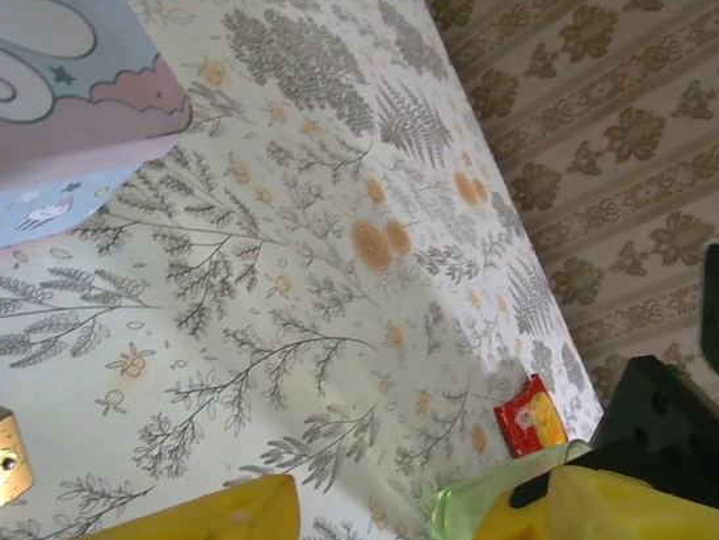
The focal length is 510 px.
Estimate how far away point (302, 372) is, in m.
0.27
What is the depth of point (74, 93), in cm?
13.6
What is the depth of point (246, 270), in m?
0.26
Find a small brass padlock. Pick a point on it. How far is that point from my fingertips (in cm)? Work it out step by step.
Where the fingertips would meet: at (423, 495), depth ≈ 9.4 cm
Small brass padlock: at (11, 478), depth ≈ 14.5 cm
Forward = object depth − fingertip depth = 14.5 − 9.4 = 5.1 cm
Right of the fingertips ≈ -11.7 cm
Down from the fingertips ≈ 1.5 cm
Distance = √(forward² + right² + down²) = √(5.1² + (-11.7)² + 1.5²) = 12.9 cm
